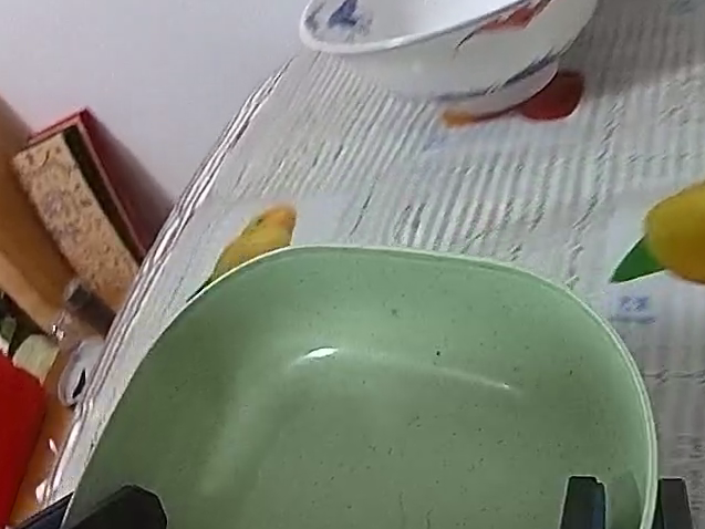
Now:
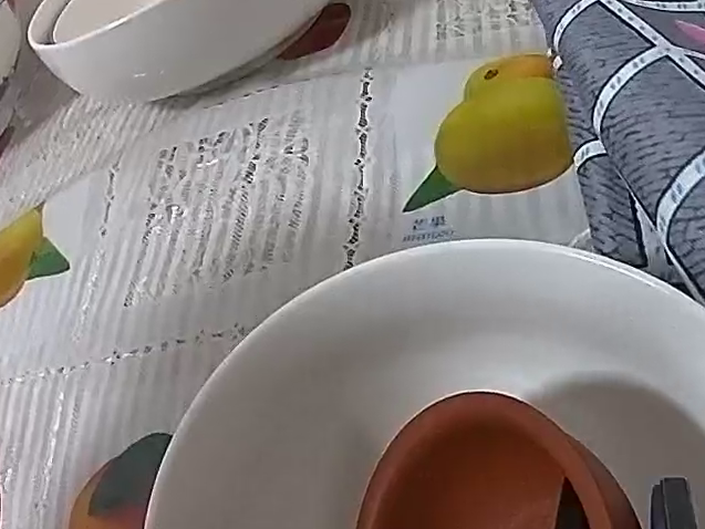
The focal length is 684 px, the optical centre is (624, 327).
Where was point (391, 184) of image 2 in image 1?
out of view
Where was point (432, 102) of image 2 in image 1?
out of view
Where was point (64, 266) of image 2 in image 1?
out of view
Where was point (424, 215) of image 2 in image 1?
out of view
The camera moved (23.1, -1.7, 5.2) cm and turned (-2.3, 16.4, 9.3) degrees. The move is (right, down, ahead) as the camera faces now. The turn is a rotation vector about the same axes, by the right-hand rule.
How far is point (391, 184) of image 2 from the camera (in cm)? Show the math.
In image 1: out of view, so can't triangulate
Estimated depth ≈ 22.2 cm
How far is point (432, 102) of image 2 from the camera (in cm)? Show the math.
In image 1: out of view, so can't triangulate
Estimated depth ≈ 23.3 cm
